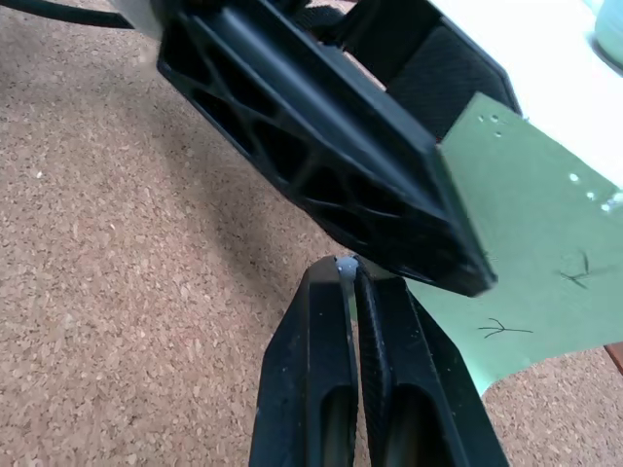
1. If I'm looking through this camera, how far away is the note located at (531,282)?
7.7 centimeters
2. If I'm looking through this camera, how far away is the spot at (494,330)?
8.9 centimeters
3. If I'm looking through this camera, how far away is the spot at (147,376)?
12.1 centimeters
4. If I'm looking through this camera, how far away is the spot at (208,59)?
7.1 centimeters
